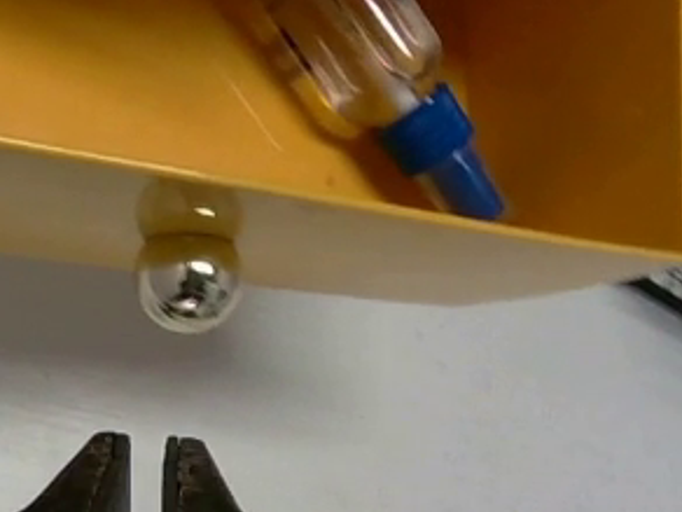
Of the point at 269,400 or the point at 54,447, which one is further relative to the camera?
the point at 269,400

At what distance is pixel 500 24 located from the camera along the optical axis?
0.913 ft

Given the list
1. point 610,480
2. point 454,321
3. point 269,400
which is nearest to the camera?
point 269,400

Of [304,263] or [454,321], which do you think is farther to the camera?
[454,321]

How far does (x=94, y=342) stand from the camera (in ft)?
1.04

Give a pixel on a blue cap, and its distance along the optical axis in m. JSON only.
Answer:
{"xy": [428, 134], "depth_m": 0.249}

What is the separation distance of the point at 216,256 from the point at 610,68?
0.379 ft

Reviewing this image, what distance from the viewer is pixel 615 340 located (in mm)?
452

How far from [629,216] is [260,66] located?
100 millimetres

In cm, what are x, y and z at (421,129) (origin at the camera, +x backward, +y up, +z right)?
(-24.9, 3.2, 2.0)

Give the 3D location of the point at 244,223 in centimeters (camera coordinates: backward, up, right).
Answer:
(-18.0, 0.6, -1.9)

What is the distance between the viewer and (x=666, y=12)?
0.767 ft

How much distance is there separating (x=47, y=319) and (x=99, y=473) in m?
0.20

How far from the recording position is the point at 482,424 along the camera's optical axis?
40.3cm

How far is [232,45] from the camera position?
0.25m

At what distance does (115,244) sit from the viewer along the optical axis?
199 millimetres

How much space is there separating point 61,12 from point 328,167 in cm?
8.1

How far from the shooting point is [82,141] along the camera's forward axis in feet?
0.73
